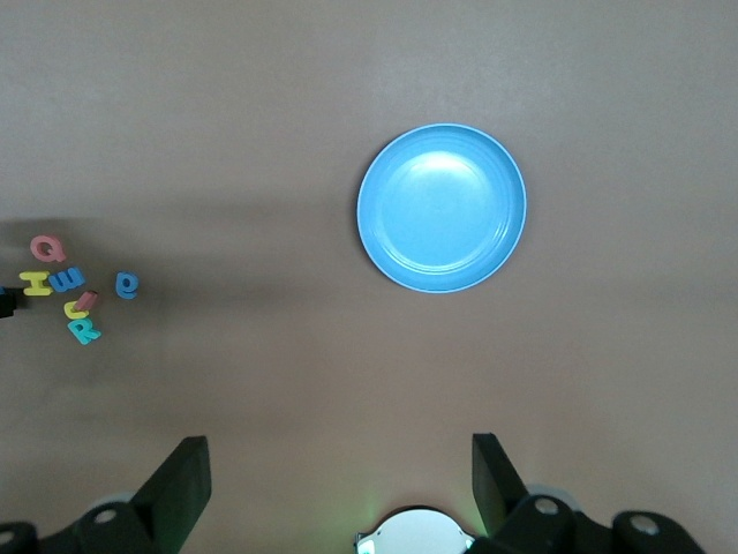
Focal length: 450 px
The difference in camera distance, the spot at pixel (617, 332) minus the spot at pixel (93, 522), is 0.50 m.
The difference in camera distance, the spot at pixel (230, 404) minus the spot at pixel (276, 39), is 0.13 m.
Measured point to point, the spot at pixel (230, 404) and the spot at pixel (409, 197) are 0.37 m apart.
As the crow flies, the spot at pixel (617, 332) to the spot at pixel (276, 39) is 0.56 m.
